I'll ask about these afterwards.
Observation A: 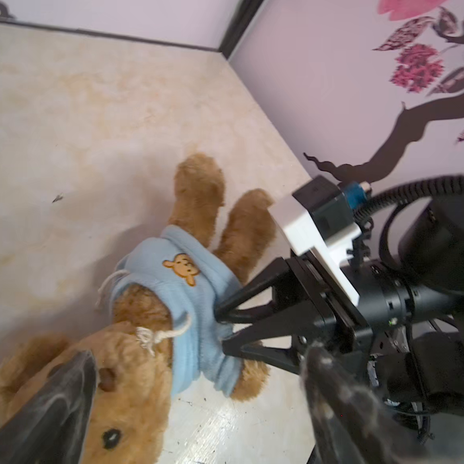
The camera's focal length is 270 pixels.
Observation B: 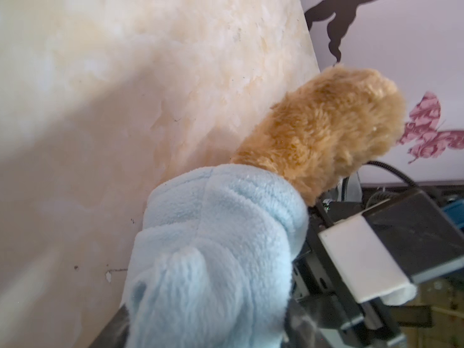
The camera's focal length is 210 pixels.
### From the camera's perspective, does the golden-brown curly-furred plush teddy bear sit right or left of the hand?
right

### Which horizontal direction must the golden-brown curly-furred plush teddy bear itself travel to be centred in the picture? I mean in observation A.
right

